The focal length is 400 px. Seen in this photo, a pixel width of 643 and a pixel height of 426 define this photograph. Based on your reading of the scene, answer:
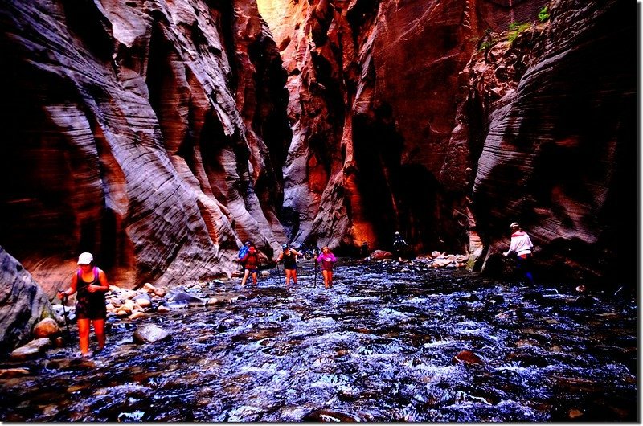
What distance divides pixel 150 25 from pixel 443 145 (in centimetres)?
1704

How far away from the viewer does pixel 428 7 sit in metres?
24.9

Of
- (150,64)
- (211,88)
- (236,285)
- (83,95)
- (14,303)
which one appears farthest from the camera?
(211,88)

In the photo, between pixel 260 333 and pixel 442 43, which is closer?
pixel 260 333

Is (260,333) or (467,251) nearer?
(260,333)

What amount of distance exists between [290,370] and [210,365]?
1.13 meters

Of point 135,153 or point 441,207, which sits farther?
point 441,207

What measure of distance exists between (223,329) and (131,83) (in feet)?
44.5

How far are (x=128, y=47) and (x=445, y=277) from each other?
16.6 meters

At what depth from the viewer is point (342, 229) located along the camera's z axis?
3841 cm

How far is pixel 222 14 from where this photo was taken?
107ft

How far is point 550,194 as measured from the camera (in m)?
11.5

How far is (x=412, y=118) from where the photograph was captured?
26031 millimetres

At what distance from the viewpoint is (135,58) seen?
58.1 ft

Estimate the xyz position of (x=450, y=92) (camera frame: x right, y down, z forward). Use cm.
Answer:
(772, -724, 2364)

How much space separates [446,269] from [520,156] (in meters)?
7.45

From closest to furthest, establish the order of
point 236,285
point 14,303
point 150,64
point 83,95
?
point 14,303
point 83,95
point 236,285
point 150,64

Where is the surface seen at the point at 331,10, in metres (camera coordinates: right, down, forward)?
(1.02, -20.59, 40.25)

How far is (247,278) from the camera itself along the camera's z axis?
15742 millimetres

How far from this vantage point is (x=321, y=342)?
6332 millimetres

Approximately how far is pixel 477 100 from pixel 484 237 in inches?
253

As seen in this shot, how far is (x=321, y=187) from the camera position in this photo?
177 ft

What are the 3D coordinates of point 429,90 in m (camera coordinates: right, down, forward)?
(6.80, -7.70, 24.84)
